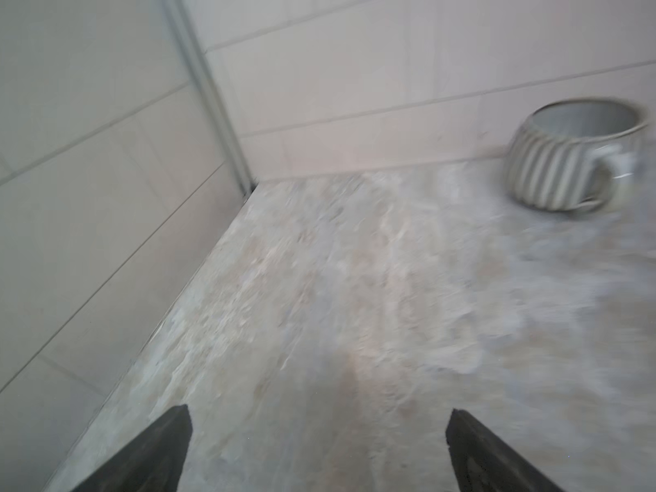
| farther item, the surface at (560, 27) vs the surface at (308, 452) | The surface at (560, 27). |
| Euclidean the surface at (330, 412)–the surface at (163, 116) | 38.3 cm. |
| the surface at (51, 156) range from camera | 25.1 cm. |
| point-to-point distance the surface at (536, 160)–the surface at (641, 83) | 19.2 cm. |
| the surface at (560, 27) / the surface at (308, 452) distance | 46.5 cm. |
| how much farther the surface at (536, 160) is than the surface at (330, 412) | 7.5 cm. |
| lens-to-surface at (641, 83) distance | 32.4 cm. |
